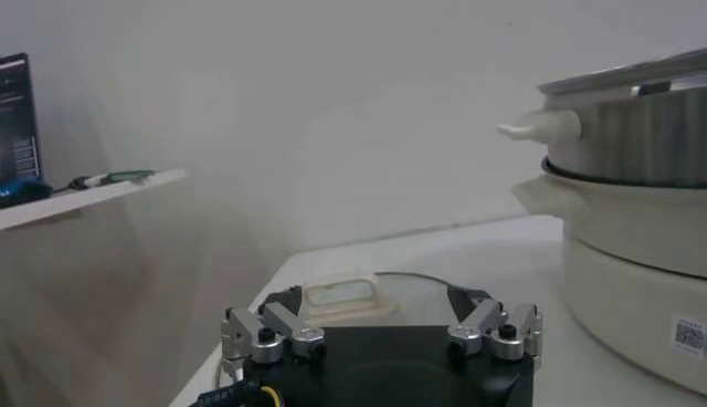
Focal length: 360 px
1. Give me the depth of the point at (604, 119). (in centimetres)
I'd say 22.9 cm.
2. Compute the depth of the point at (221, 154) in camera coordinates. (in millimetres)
It's roughly 701 mm from the lens.
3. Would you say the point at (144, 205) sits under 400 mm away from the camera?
no
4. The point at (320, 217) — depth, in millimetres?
Somewhere near 704 mm.
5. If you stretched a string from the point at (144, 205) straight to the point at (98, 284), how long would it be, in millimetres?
Straight line: 234 mm.
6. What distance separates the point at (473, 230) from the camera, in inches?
I'd estimate 25.0 in.
